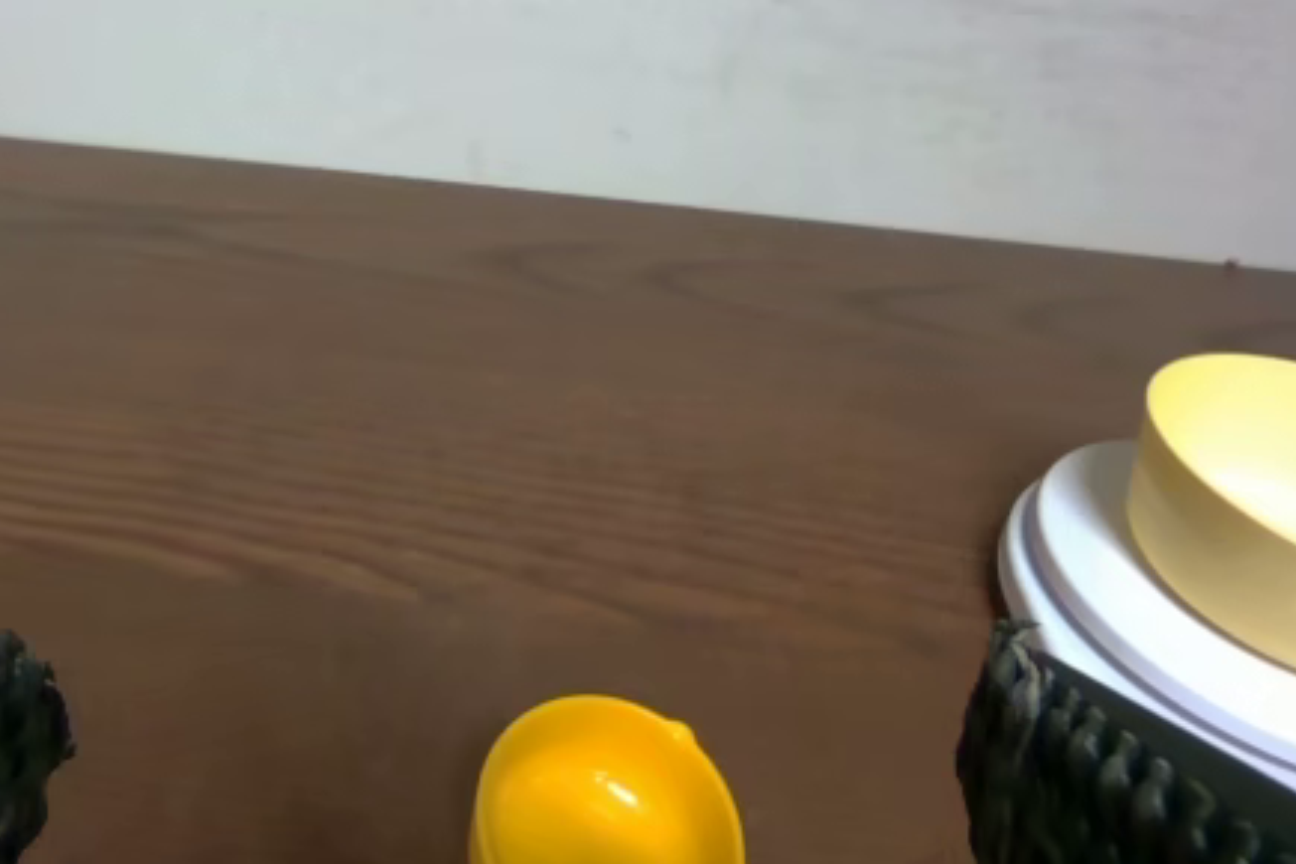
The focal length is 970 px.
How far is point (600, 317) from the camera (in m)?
0.485
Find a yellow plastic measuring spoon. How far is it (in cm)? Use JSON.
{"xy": [603, 808], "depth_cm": 24.8}
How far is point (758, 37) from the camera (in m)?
0.554
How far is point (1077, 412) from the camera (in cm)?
44.8
